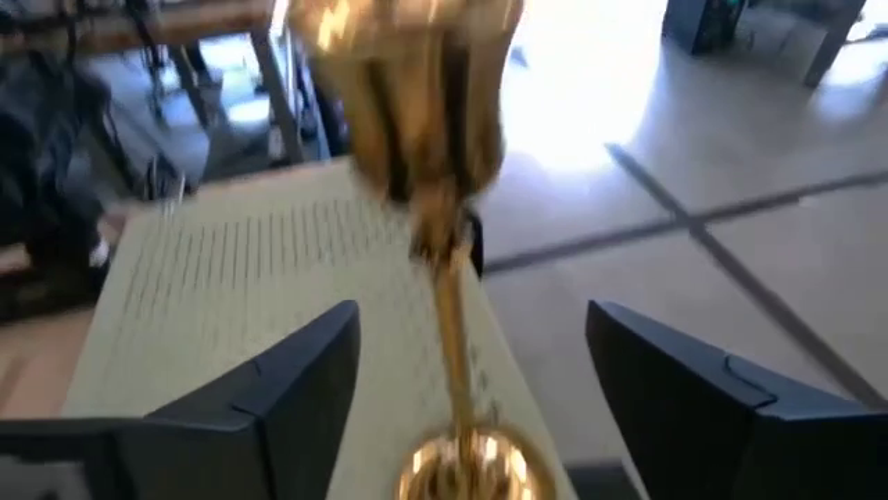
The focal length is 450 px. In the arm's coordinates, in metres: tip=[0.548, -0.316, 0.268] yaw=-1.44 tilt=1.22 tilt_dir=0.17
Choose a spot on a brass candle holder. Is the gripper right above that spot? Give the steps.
Brass candle holder: at (443, 209)
Spot straight below the gripper: (485, 324)
Error right in the picture ≈ -0.007 m
Error up in the picture ≈ -0.006 m (measured parallel to the ground, though from here the point appears above the landing spot)
Picture right, in the arm's axes = (cos(yaw), sin(yaw)) = (cos(-1.44), sin(-1.44)) = (0.130, -0.991)
Picture up, in the arm's axes = (-sin(yaw), cos(yaw)) = (0.991, 0.130)
Move = error right * picture right + error up * picture up = -0.007 * (0.130, -0.991) + (-0.006) * (0.991, 0.130) = (-0.007, 0.006) m
Goal = tip + move = (0.548, -0.316) + (-0.007, 0.006) = (0.541, -0.310) m
Length of the move = sqrt((-0.007)^2 + 0.006^2) = 0.009 m
Lined up (within 0.02 m)? 0.009 < 0.02, so yes
